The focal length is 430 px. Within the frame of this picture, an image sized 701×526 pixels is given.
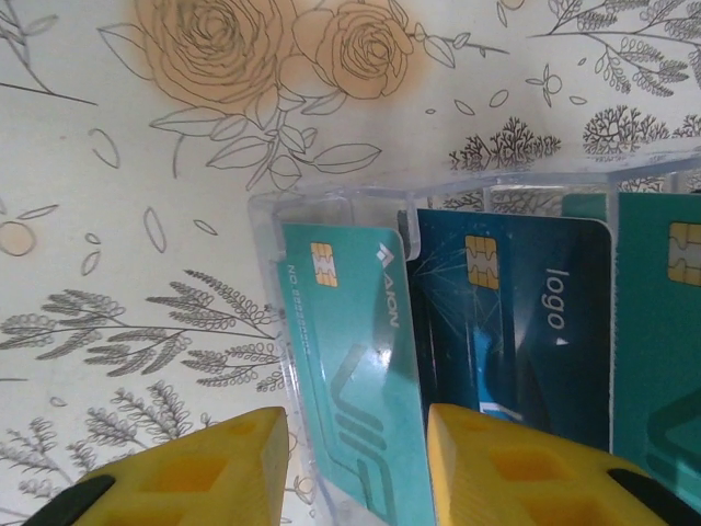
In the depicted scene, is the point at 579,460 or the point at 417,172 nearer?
the point at 579,460

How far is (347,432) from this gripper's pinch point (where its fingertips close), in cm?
3.0

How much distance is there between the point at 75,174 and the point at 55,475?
0.091 meters

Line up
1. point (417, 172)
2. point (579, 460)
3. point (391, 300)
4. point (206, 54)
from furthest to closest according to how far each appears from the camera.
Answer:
point (417, 172)
point (206, 54)
point (391, 300)
point (579, 460)

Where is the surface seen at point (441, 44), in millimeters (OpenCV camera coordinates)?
(26, -65, 127)

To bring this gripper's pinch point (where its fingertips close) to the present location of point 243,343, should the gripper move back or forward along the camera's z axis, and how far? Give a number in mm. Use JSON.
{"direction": "forward", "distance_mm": 40}

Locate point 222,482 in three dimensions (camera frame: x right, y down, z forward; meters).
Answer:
(-0.019, 0.032, 0.062)

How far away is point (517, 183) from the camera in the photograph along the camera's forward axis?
12.5 cm

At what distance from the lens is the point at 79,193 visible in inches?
4.48

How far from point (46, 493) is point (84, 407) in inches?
1.22

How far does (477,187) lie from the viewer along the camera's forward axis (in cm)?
13.0

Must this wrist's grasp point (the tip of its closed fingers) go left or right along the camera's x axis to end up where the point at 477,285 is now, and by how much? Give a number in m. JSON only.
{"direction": "right", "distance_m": 0.024}

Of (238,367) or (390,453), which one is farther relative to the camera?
(238,367)

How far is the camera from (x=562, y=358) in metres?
0.076

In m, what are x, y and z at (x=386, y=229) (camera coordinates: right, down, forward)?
(0.007, -0.007, 0.088)

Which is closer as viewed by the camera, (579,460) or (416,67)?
(579,460)

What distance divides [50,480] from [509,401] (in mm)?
137

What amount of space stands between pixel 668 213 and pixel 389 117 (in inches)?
3.06

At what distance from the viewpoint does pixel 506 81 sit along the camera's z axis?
0.134 meters

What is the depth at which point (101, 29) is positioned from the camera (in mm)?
107

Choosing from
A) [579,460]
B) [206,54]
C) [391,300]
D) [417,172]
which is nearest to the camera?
[579,460]

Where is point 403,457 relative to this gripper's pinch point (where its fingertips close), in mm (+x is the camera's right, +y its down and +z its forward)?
(11, 12, 11)

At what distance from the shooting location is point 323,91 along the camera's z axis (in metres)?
0.122

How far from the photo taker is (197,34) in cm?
11.2

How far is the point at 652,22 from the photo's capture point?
0.141m

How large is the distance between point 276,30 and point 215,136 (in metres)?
0.033

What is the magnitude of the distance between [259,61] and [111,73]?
3.8 centimetres
